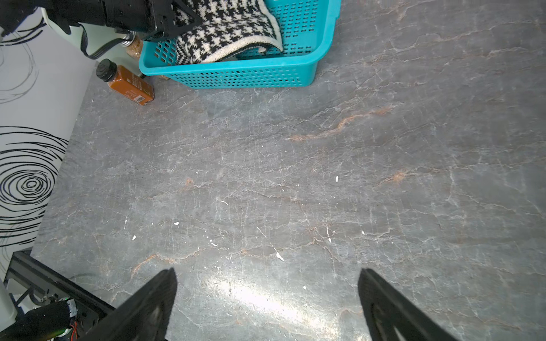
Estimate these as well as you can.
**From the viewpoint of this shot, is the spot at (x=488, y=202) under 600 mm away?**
Yep.

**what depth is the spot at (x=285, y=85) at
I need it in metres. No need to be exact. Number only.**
0.37

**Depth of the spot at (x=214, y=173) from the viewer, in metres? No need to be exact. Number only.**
0.39

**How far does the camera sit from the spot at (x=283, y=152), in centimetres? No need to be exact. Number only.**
35

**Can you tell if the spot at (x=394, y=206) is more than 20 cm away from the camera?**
Yep.

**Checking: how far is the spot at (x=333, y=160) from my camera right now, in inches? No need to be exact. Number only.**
12

